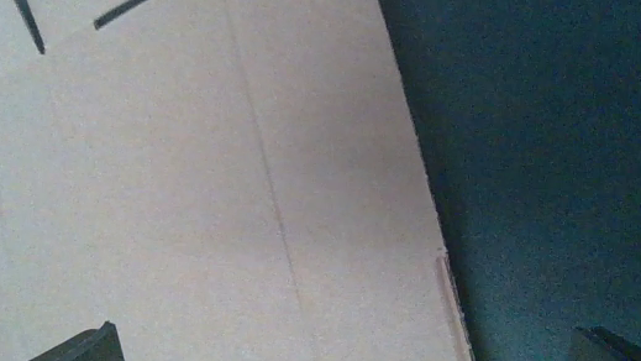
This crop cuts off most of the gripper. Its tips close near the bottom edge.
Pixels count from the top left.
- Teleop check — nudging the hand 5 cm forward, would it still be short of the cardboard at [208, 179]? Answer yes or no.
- Yes.
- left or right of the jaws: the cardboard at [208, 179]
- Left.
